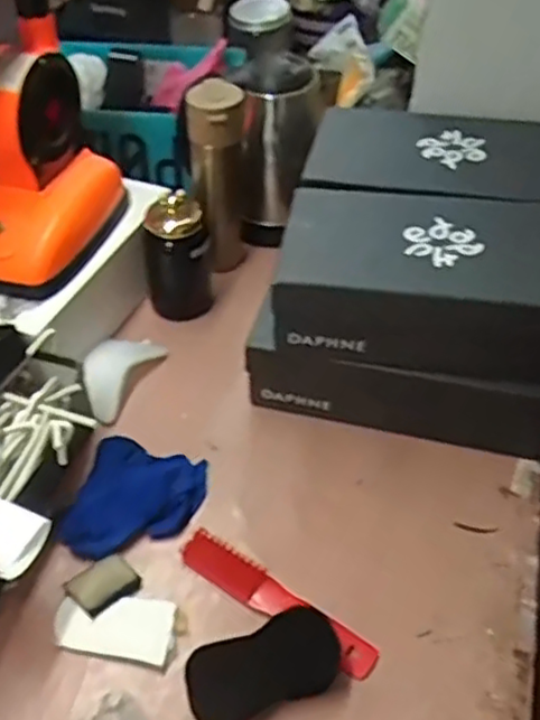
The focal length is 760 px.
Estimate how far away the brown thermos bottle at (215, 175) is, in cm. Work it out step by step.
Edges: (214, 77), (217, 272)
Physical span across the view ≈ 24.1 cm
Span in pixels = √((217 - 214)² + (272 - 77)²) = 195 px
Distance = focal length · physical span / span in pixels = 760 · 24.1 / 195 = 93.9 cm
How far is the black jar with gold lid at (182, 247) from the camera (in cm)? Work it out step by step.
Edges: (172, 191), (182, 321)
Physical span across the view ≈ 15.8 cm
Span in pixels = √((182 - 172)² + (321 - 191)²) = 130 px
Distance = focal length · physical span / span in pixels = 760 · 15.8 / 130 = 92.4 cm
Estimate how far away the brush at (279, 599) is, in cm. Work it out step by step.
Edges: (186, 542), (374, 669)
Physical span across the view ≈ 20.0 cm
Span in pixels = √((374 - 186)² + (669 - 542)²) = 227 px
Distance = focal length · physical span / span in pixels = 760 · 20.0 / 227 = 67.0 cm
